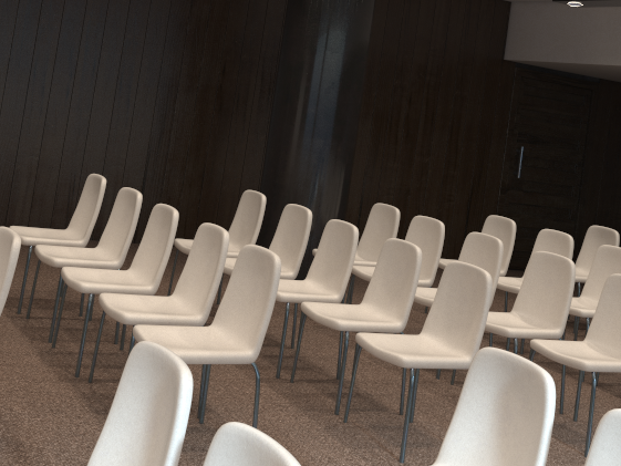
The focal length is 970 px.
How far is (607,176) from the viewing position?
1271cm

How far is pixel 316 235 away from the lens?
8.55 metres

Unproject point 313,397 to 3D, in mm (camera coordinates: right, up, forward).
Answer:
(8, -885, 5694)

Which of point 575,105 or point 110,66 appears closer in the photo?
point 110,66

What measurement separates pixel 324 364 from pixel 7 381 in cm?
213

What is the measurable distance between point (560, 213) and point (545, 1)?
2.78 metres

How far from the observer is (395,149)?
1098 cm

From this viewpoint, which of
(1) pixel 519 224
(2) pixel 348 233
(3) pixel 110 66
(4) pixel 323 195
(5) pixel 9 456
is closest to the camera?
(5) pixel 9 456

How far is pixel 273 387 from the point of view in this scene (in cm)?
574

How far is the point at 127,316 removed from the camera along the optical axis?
478cm

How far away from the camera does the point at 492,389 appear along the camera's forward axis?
135 inches

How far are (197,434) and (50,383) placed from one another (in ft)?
2.85

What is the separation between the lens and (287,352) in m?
6.55

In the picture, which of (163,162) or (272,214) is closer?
(272,214)

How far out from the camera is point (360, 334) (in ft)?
17.2

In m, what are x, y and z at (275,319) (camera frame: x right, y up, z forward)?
(-0.27, -0.62, 7.43)

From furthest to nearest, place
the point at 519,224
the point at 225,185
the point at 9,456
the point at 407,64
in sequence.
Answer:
1. the point at 519,224
2. the point at 407,64
3. the point at 225,185
4. the point at 9,456

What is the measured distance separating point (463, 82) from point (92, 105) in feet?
14.7

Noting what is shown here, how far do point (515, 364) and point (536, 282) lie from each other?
3.28m

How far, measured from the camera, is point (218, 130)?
9.82 m

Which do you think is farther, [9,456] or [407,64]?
[407,64]

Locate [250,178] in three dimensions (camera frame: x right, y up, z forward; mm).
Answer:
(-614, 551, 10114)

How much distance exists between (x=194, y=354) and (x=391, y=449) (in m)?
1.28
